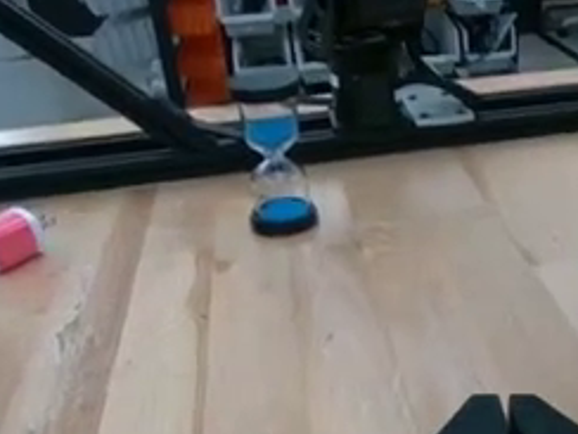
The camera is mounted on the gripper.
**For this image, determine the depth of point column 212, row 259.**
19.9 inches

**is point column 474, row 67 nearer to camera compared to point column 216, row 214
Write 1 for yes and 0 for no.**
0

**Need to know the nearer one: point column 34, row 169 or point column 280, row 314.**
Point column 280, row 314

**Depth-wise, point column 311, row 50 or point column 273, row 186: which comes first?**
Point column 273, row 186

